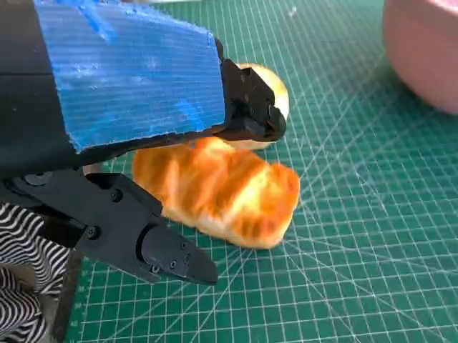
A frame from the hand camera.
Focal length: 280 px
In this photo, the way the bread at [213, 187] must go, left or right, to reach the bowl at [420, 28] is right.
The answer for where the bread is vertically in the image relative to the bowl at [420, 28] is down.
